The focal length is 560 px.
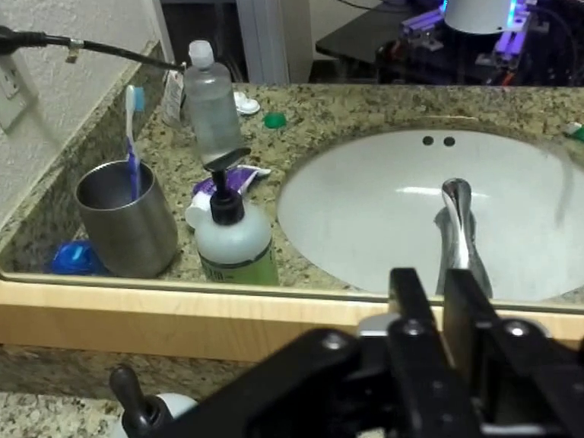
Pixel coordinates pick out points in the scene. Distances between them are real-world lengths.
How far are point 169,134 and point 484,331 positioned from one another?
0.756m

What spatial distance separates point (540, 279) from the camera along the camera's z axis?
594 mm

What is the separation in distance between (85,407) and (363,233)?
35.1 cm

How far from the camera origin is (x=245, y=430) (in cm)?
9.3

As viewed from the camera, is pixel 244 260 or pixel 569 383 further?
pixel 244 260

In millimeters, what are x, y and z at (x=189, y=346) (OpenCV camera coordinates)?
(-73, 91, 403)

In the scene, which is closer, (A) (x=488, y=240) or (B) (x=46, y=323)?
(B) (x=46, y=323)

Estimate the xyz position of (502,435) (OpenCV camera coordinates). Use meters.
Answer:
(0.036, 0.037, 0.093)

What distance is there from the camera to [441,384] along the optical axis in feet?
0.317

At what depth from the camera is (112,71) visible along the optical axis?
81.3 centimetres

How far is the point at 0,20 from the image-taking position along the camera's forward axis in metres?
0.592

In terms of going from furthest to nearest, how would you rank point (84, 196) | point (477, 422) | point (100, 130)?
point (100, 130), point (84, 196), point (477, 422)

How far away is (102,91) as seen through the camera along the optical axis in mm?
787

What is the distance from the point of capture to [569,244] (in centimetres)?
62.2

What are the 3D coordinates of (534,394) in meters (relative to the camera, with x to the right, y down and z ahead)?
(0.044, 0.032, 0.097)

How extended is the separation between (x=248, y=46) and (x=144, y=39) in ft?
1.044

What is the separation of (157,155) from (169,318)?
452mm

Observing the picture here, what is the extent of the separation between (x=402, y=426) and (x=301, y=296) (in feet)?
0.943

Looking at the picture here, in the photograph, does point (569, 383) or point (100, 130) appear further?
point (100, 130)

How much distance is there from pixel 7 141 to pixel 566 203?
64.0 centimetres

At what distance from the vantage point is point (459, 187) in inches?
19.67

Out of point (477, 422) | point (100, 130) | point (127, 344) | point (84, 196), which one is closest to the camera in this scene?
point (477, 422)

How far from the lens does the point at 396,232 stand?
66.8 centimetres
